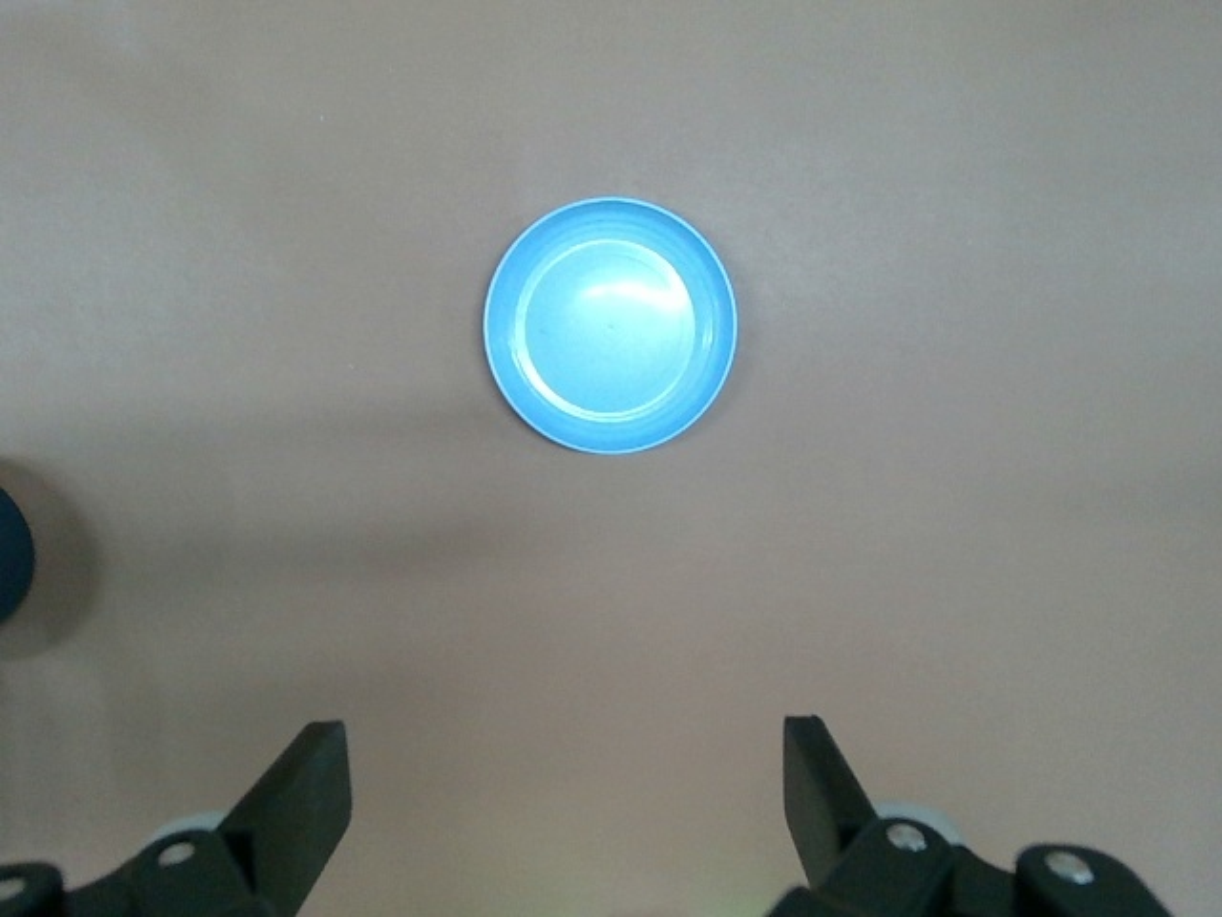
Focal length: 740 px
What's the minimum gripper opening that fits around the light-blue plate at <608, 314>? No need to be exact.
Roughly 20 cm
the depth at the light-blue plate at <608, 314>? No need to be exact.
Roughly 59 cm
